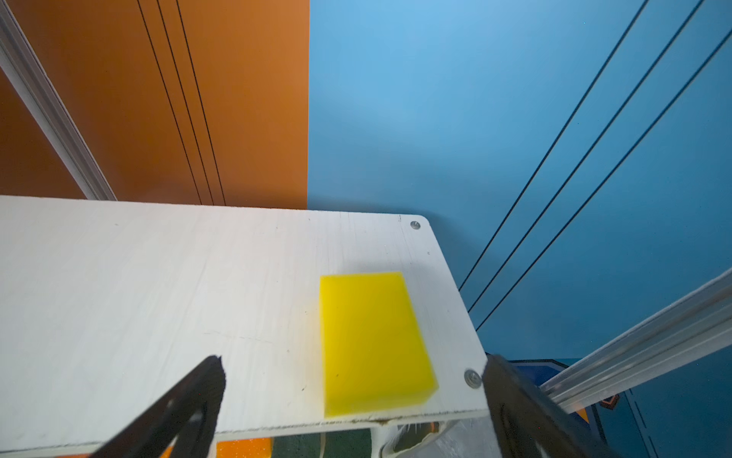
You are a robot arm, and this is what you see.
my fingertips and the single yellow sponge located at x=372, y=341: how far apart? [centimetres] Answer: About 8.0 centimetres straight-line.
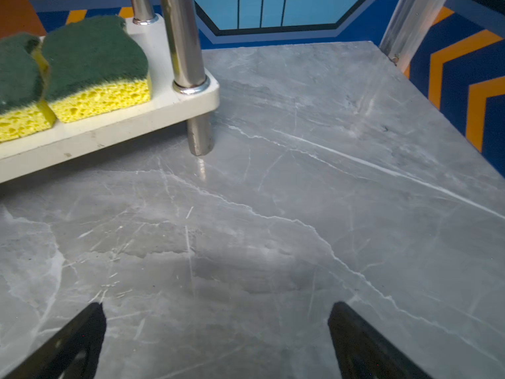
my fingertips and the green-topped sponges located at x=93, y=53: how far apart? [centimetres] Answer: About 18.3 centimetres straight-line.
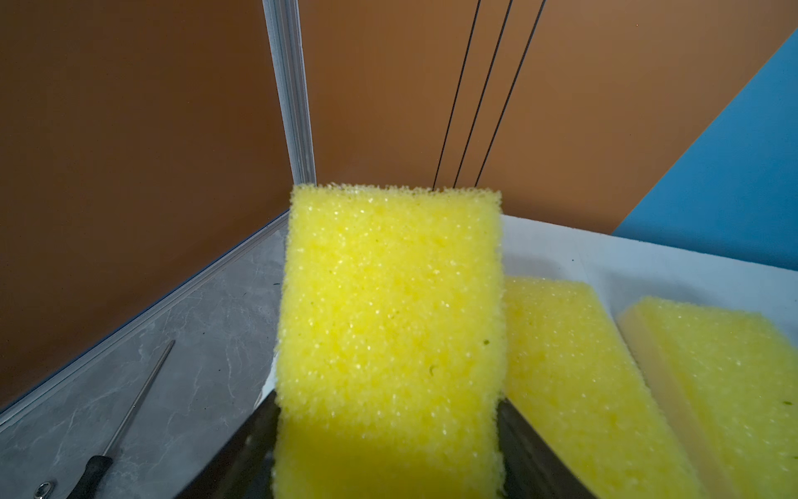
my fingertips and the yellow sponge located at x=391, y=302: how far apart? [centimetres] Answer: About 3.8 centimetres straight-line.
